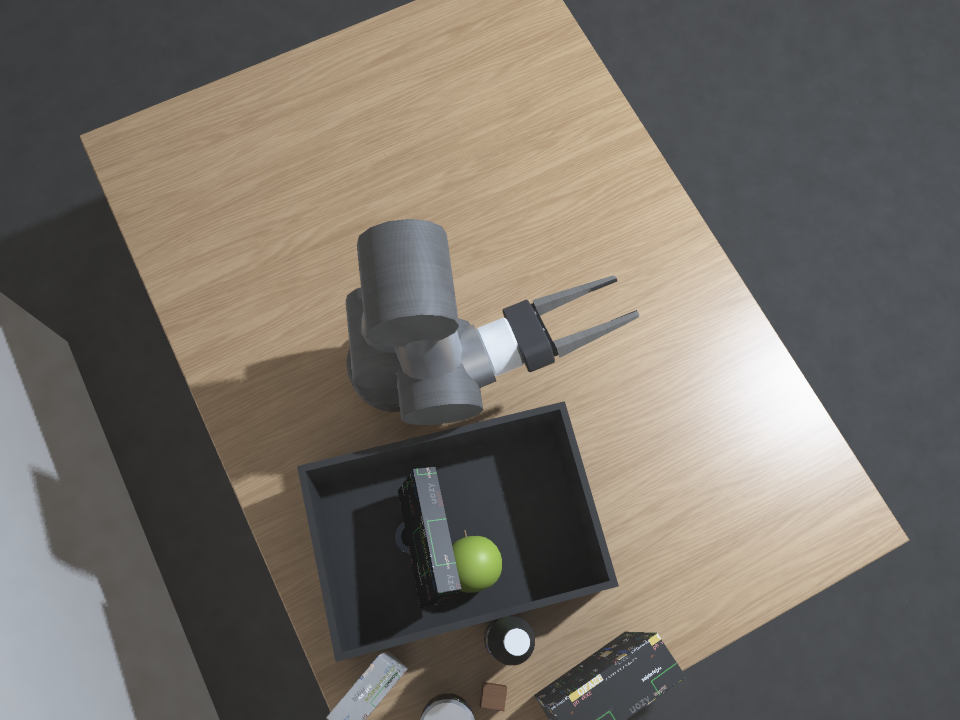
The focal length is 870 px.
Question: Give the 3D distance separating the bottle at [510, 640] and the block at [493, 696]. Give it in m. Return JSON.
Answer: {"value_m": 0.21}

Question: Nearer to camera: the spot at pixel [500, 602], or the bottle at [510, 640]? Return JSON.
Answer: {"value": "bottle at [510, 640]"}

Question: Taking 2.4 m as the threshold, is the box at [369, 689] beyond it from the camera? Return JSON.
Answer: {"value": false}

Question: Could you estimate how far the block at [493, 696] is from the camera in m? Return JSON.
Answer: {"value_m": 1.17}

Question: I want to know how far the spot at pixel [551, 697] is from the camera. Give it in m. Return JSON.
Answer: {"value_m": 1.09}

Question: What depth does the camera see the spot at pixel [78, 213] at in m? Return JSON.
Answer: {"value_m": 2.16}

Question: distance from camera to the spot at pixel [751, 714] in m? Return JSON.
Answer: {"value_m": 1.87}

